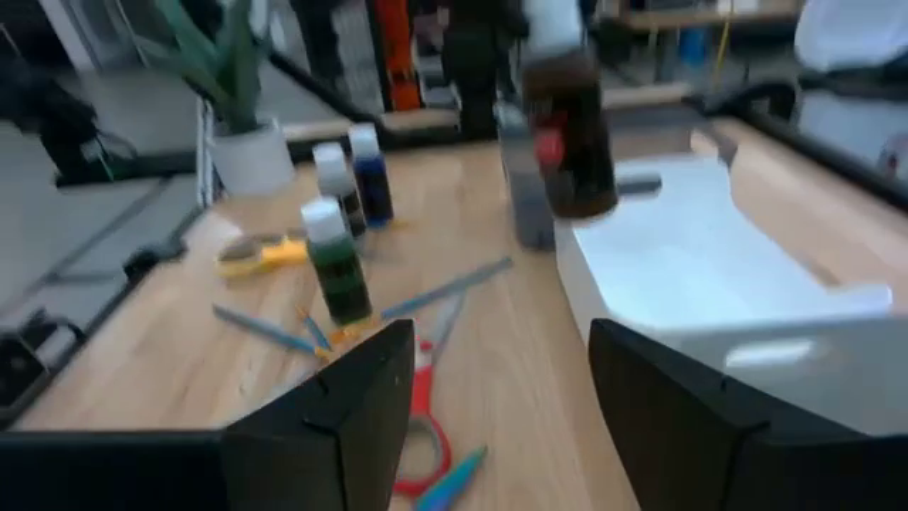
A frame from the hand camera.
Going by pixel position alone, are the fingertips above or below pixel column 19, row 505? above
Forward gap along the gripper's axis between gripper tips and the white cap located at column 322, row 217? 8.2 inches
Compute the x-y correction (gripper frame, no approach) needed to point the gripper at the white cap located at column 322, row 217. left 3.9 inches; down 1.2 inches
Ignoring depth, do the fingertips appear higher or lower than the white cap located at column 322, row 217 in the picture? lower
